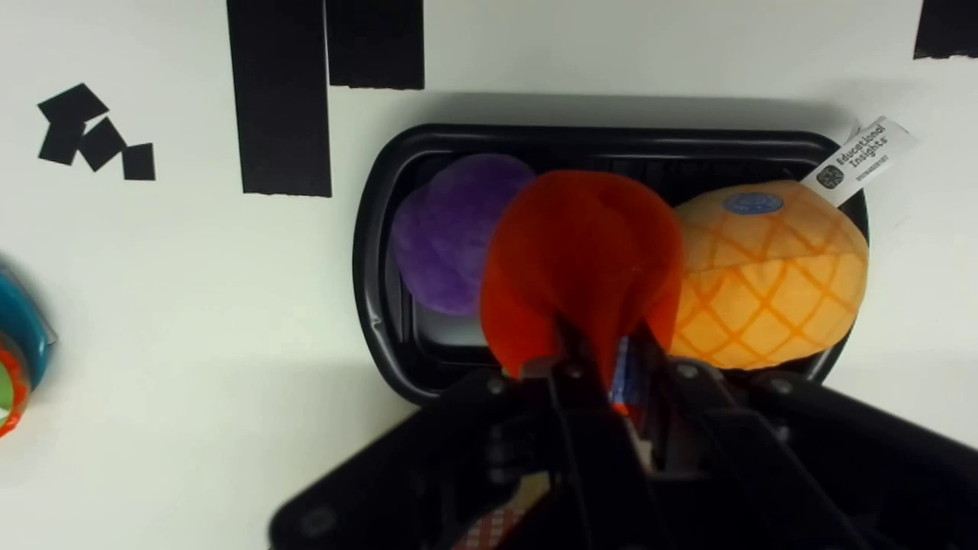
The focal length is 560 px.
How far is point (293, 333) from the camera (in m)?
0.339
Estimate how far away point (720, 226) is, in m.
0.240
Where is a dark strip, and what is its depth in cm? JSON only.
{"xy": [276, 31], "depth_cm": 29.2}
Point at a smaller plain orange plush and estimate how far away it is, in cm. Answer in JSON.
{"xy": [585, 247], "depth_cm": 15.4}
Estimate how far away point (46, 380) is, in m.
0.356
